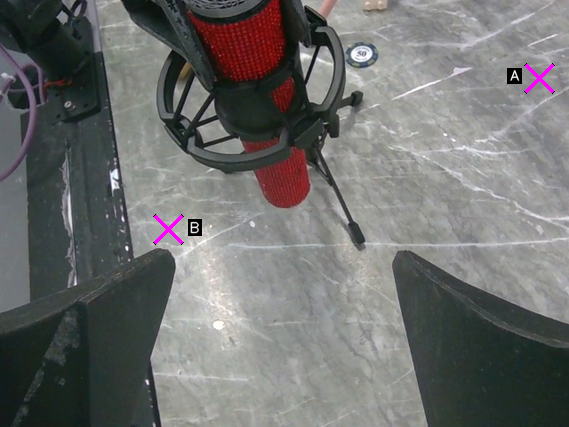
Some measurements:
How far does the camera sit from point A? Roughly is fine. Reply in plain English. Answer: The camera sees point A at a depth of 41 centimeters.
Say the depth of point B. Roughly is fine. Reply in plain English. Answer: The distance from the camera to point B is 43 centimeters.
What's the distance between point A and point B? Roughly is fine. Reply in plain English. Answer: Straight-line distance, point A to point B: 44 centimeters.
